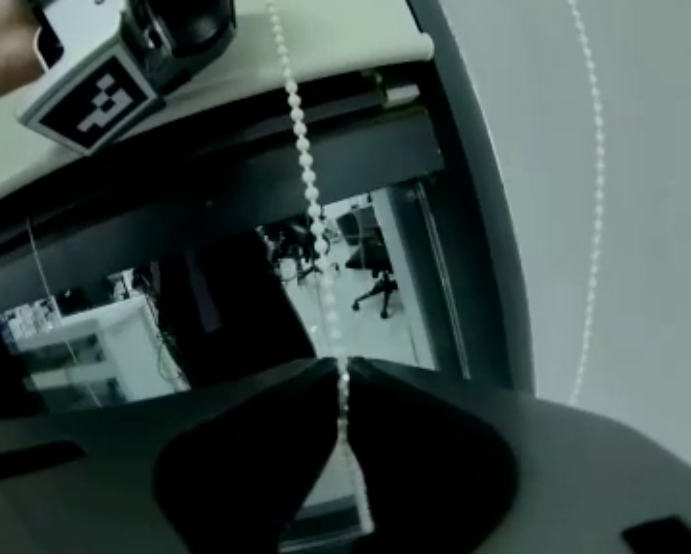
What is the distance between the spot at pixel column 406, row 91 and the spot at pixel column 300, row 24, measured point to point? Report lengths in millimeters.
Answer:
112 mm
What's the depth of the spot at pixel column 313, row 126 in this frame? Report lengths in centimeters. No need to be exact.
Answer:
23 cm
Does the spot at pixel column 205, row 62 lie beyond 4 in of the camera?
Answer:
yes
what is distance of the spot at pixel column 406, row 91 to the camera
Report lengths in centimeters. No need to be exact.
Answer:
23 cm
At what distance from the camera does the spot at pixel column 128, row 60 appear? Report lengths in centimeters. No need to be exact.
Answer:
8 cm
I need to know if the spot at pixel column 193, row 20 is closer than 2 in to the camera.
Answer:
no
